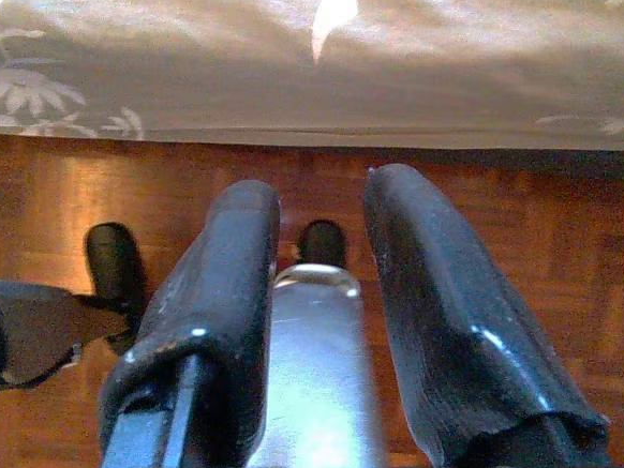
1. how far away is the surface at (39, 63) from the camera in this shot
11.4 inches
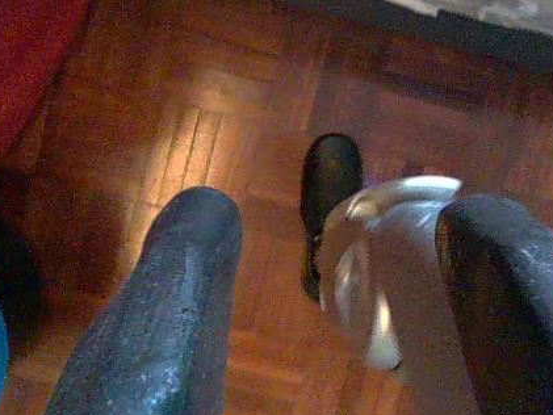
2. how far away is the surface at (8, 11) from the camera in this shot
19.1 inches
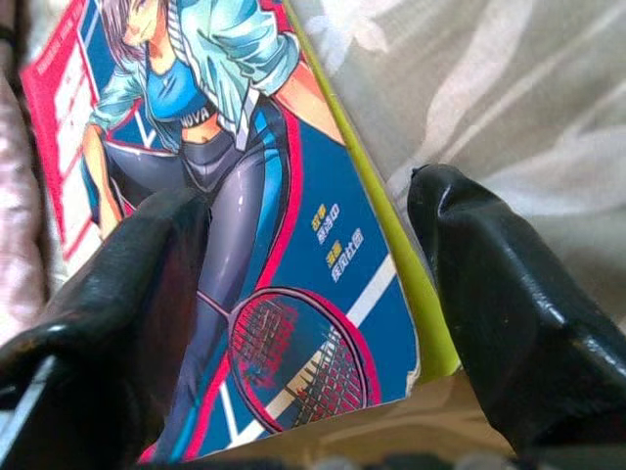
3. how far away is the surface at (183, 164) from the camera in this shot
5.7 inches
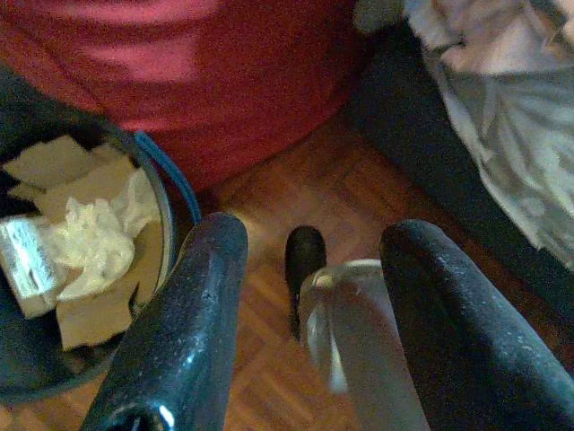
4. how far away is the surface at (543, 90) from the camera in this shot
12.2 inches
